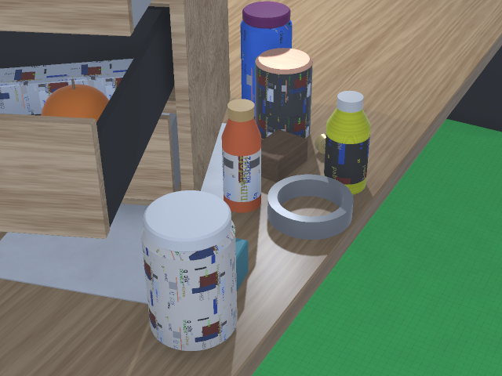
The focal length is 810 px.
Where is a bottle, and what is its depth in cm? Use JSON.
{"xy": [241, 157], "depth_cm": 90.5}
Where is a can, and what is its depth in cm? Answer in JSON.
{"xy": [283, 92], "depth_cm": 102.8}
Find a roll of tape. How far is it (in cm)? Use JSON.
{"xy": [310, 223], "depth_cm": 89.2}
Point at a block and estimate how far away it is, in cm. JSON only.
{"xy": [282, 154], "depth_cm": 99.3}
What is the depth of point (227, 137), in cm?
90.1
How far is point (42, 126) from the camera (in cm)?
61.7
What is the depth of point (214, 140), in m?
1.070
